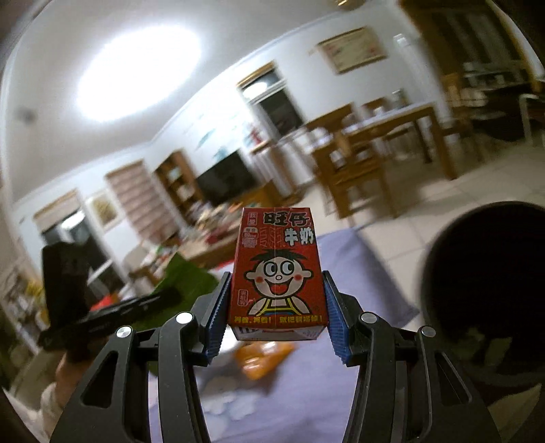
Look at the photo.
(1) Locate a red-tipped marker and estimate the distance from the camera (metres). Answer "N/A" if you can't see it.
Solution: N/A
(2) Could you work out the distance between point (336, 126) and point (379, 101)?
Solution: roughly 2.27 metres
